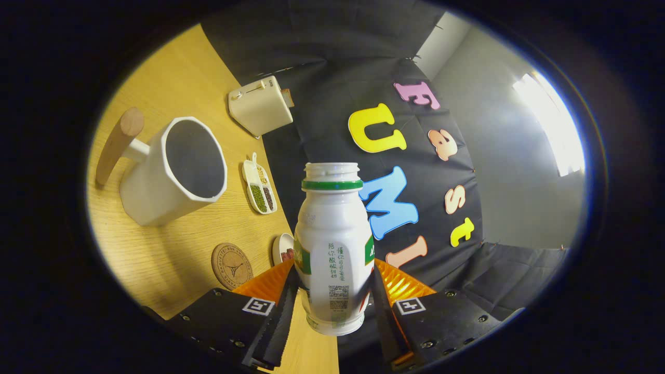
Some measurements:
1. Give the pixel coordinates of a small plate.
(283, 249)
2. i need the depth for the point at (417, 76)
91.5 centimeters.
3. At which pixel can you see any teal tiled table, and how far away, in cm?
Not in view.
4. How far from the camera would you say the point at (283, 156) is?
79.7 centimeters.
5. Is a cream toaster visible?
Yes.
